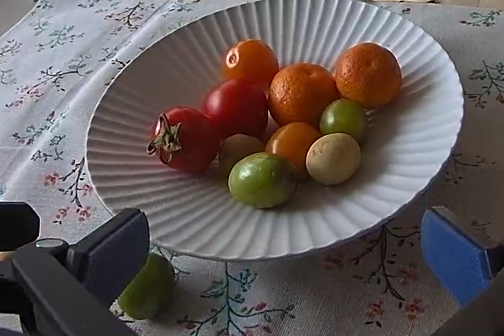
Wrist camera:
the green fruit at 263,180 compared to the mandarin at 366,71, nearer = green fruit
width across the green fruit at 263,180 (centimeters) = 3.1
the mandarin at 366,71 width (centimeters) = 3.7
range the white fluted paper plate at 195,217 to the green tomato at 343,114 (centimeters) = 9.0
